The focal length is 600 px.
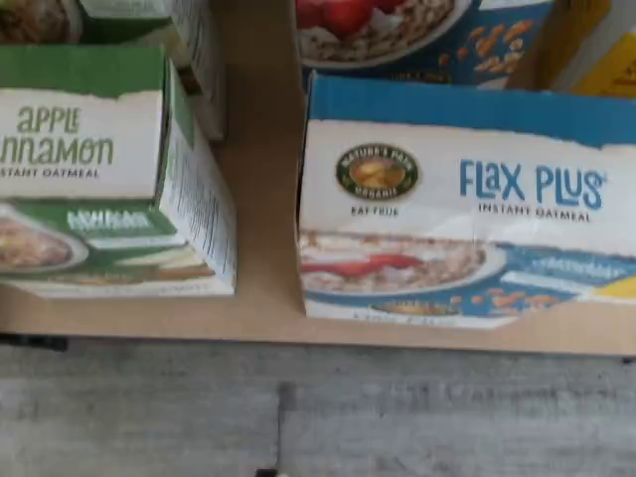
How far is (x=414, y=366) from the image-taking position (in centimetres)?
47.8

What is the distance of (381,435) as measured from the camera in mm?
467

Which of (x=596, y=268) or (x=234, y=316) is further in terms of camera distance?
(x=234, y=316)

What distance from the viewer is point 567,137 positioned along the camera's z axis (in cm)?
21.9

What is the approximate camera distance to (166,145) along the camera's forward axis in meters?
0.220

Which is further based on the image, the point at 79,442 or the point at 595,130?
the point at 79,442

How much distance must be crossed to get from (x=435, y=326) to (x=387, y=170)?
0.208 m

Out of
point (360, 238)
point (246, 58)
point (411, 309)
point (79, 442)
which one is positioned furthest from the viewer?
point (79, 442)

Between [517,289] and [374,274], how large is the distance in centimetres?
6.5

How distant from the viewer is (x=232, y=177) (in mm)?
423

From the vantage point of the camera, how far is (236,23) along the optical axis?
44.5 centimetres

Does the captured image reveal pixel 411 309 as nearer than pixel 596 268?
No

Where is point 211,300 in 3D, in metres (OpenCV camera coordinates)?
(-0.079, 0.035, 0.408)

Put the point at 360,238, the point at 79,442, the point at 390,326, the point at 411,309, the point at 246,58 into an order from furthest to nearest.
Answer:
the point at 79,442, the point at 246,58, the point at 390,326, the point at 411,309, the point at 360,238

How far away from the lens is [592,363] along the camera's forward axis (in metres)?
0.477

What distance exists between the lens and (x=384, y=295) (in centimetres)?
30.1

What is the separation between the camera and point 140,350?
48.1cm

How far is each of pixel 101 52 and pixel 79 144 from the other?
0.038 metres

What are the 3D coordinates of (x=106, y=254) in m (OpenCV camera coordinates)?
(-0.098, 0.002, 0.268)

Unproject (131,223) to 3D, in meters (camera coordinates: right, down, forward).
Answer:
(-0.072, -0.010, 0.223)

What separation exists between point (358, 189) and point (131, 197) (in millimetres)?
80

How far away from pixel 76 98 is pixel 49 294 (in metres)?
0.195

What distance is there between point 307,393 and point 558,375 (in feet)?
0.653
